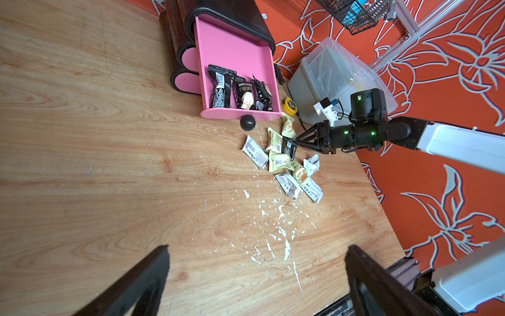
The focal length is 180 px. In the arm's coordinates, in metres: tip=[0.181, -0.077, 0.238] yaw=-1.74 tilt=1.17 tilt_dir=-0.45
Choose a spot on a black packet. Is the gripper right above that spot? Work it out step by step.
Black packet: pixel (223, 76)
Where the gripper would land: (169, 273)
Gap right in the image ≈ -0.004 m
Gap up in the image ≈ 0.278 m
Image right, in the arm's axes = (cos(yaw), sin(yaw)) = (cos(-1.74), sin(-1.74)) = (-0.168, -0.986)
Image up, in the arm's axes = (-sin(yaw), cos(yaw)) = (0.986, -0.168)
Move = gap right × image right + gap up × image up = -0.004 × (-0.168, -0.986) + 0.278 × (0.986, -0.168) = (0.275, -0.043) m
Goal = tip + move = (0.181, -0.077) + (0.275, -0.043) = (0.456, -0.120) m
Distance to move = √(0.275² + (-0.043)²) = 0.278 m
Lined up (within 0.02 m)? 0.278 ≥ 0.02, so no
